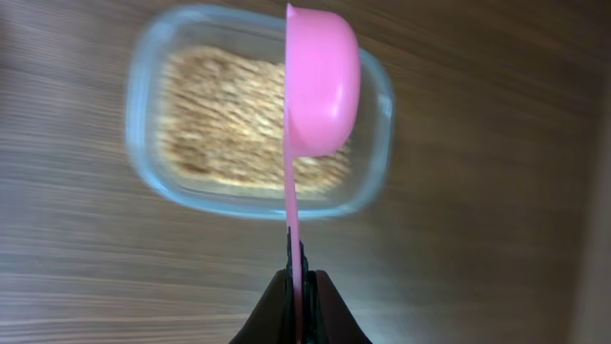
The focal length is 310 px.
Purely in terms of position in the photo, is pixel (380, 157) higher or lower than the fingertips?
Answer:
higher
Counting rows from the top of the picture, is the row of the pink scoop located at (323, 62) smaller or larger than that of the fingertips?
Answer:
smaller
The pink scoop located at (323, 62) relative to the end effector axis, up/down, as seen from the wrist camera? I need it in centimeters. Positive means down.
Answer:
-6.1
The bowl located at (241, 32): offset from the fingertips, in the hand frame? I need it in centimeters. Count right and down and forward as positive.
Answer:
[-3.8, -7.0, +13.4]
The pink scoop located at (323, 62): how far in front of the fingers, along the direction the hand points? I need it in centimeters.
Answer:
4.3
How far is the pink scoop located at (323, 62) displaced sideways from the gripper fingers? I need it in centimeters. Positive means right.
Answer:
+0.7
